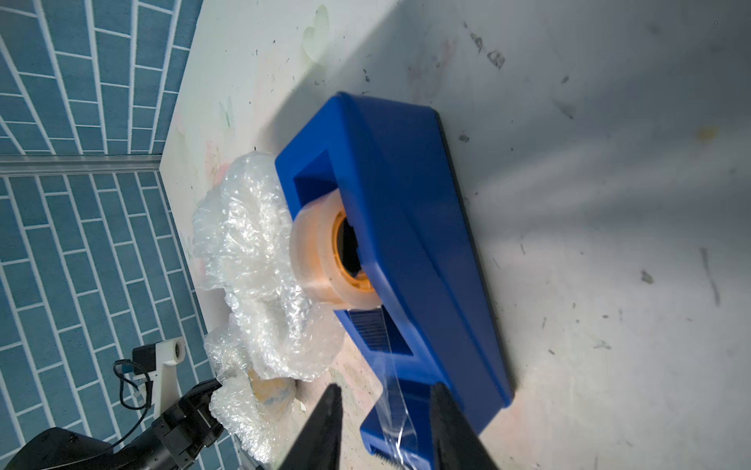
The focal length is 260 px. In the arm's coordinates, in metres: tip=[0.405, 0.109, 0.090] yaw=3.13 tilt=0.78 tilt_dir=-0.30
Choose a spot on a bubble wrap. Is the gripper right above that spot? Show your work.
Bubble wrap: pixel (290, 333)
Spot straight below the gripper: (418, 355)
Gap right in the image ≈ -0.090 m
Gap up in the image ≈ -0.026 m, ignoring height (the point only appears above the landing spot because of the viewpoint)
Image right, in the arm's axes = (cos(yaw), sin(yaw)) = (cos(3.13), sin(3.13)) = (-1.000, 0.012)
Image up, in the arm's axes = (-sin(yaw), cos(yaw)) = (-0.012, -1.000)
Move = gap right * image right + gap up * image up = -0.090 * (-1.000, 0.012) + (-0.026) * (-0.012, -1.000) = (0.090, 0.025) m
Goal = tip + move = (0.405, 0.109) + (0.090, 0.025) = (0.495, 0.134) m
Length of the move = sqrt(0.090^2 + 0.025^2) = 0.093 m
Lined up (within 0.02 m)? 0.093 >= 0.02, so no
